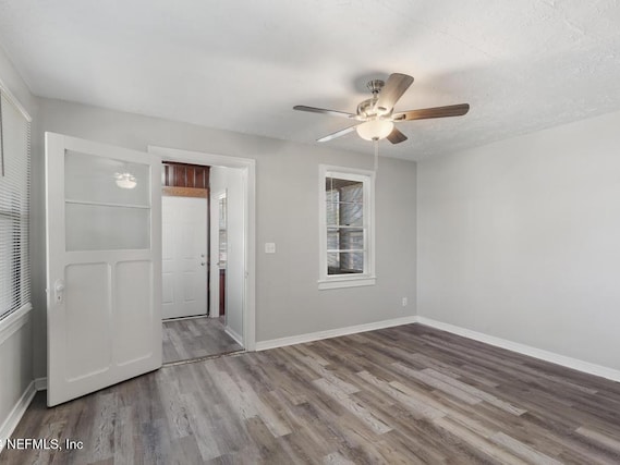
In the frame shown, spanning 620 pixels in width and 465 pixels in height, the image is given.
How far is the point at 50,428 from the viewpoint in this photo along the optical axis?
2257 mm

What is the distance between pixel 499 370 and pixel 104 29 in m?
4.21

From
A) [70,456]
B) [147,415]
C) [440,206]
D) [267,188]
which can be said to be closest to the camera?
[70,456]

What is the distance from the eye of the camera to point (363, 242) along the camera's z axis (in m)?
4.83

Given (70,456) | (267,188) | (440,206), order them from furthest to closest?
1. (440,206)
2. (267,188)
3. (70,456)

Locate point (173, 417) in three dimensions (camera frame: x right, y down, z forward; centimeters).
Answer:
(-99, 135, 242)

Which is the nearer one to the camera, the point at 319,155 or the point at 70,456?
the point at 70,456

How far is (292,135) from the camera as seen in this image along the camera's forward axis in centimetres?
388

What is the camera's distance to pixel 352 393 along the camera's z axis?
110 inches

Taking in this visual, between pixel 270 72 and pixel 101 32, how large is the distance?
1.04 meters

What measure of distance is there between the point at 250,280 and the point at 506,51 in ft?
10.2

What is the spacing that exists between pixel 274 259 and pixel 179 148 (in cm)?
161

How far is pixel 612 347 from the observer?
10.3ft

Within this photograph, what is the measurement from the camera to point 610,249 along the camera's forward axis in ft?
10.3

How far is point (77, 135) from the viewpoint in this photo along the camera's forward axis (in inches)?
118

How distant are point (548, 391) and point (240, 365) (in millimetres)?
2825

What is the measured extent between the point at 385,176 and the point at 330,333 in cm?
237

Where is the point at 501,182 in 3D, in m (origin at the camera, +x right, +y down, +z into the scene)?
(2.33, -0.61, 4.03)

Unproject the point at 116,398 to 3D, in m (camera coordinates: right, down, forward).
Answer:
(-1.57, 1.35, 2.69)

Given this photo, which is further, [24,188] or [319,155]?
[319,155]

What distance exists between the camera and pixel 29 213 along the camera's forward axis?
9.04ft

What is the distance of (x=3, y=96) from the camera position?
2116 millimetres

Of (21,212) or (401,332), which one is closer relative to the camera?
(21,212)
